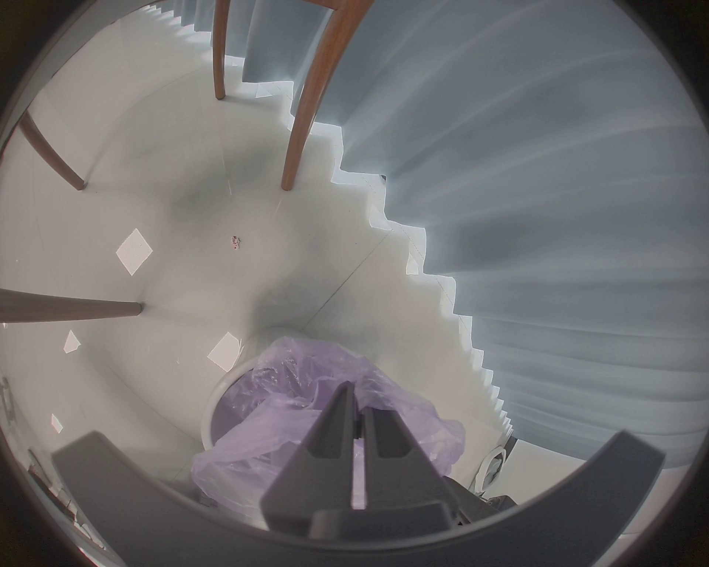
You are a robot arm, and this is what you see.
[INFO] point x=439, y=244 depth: 516 millimetres
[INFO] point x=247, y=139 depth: 364 millimetres
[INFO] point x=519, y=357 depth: 518 millimetres
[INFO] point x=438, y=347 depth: 638 millimetres
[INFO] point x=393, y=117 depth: 279 millimetres
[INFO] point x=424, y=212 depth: 436 millimetres
